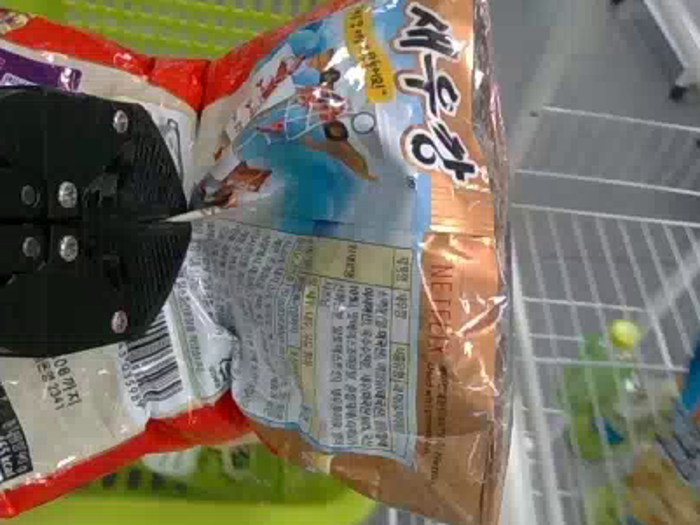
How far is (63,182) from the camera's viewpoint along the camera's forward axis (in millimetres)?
149

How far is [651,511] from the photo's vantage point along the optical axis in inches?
17.48

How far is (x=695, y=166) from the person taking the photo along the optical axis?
1798 mm

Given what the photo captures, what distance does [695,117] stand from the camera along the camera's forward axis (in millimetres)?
1957

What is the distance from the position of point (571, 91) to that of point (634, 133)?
22.9cm

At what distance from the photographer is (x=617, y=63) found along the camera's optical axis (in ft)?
6.84

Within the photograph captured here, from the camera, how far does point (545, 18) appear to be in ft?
7.04

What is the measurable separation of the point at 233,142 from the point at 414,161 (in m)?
0.07

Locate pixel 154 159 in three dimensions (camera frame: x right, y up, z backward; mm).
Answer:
(-50, 27, -180)

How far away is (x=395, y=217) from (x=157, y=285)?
62 mm

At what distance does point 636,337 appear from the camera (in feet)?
2.33

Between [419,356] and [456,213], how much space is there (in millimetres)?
37

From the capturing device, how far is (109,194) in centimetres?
16.7

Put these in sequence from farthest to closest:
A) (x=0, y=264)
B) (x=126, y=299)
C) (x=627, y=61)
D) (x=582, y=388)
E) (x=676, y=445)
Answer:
(x=627, y=61) > (x=582, y=388) > (x=676, y=445) > (x=126, y=299) > (x=0, y=264)

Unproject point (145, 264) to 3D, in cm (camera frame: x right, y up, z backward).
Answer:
(-5.0, 0.0, -17.5)

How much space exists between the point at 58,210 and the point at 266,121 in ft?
0.24

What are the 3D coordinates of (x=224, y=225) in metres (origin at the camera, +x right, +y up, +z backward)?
(-0.037, 0.011, -0.210)

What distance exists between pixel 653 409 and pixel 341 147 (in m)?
0.63

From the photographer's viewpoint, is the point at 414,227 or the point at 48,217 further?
the point at 414,227

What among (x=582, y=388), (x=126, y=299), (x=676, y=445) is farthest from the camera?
(x=582, y=388)

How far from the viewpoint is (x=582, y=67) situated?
2044 mm

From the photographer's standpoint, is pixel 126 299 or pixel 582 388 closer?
pixel 126 299

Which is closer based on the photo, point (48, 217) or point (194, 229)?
point (48, 217)
